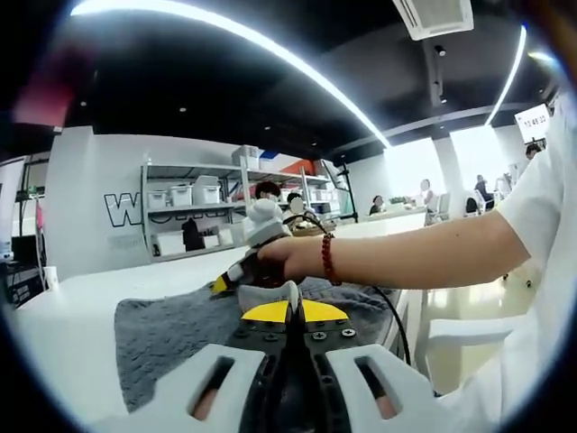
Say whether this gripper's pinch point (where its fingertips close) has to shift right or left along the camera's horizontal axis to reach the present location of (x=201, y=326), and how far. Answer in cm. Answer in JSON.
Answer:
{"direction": "left", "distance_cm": 10.7}

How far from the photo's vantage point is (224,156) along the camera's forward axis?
3.243 meters

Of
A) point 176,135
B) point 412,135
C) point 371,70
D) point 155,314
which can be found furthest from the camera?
point 412,135

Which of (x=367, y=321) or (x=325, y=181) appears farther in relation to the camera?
(x=325, y=181)

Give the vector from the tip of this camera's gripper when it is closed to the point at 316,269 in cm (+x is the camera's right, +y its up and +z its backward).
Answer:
(3.4, -1.5, -10.3)

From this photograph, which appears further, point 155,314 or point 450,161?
point 450,161

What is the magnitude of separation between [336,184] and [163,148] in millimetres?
2656

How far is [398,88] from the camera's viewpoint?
8.370 feet

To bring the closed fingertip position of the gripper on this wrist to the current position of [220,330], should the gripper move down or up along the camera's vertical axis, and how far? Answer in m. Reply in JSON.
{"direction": "down", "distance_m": 0.079}

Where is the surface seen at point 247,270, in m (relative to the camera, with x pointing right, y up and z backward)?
(-0.064, -0.079, -0.264)

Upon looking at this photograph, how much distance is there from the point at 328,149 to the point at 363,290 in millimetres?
5141

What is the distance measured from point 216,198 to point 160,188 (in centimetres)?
93.0

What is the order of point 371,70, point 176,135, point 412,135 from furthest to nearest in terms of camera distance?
point 412,135 > point 176,135 > point 371,70

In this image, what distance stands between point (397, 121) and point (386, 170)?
5.030ft

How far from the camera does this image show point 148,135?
2.182 meters

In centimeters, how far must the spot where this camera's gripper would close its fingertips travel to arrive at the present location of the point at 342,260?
10.1

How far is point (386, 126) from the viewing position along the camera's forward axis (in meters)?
3.966

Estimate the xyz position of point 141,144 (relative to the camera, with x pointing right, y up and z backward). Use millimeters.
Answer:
(-2297, 1092, -2101)

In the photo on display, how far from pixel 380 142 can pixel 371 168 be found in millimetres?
823

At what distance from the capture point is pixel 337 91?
224.0 cm

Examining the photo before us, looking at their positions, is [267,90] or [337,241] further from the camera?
[267,90]

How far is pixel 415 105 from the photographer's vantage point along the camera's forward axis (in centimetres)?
304.6

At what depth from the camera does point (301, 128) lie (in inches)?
147.14

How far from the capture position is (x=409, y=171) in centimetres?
442.9

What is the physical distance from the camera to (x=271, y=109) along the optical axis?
2942 millimetres

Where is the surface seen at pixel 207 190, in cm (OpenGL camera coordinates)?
(-108.9, 32.7, -230.2)

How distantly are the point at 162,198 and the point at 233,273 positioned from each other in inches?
91.11
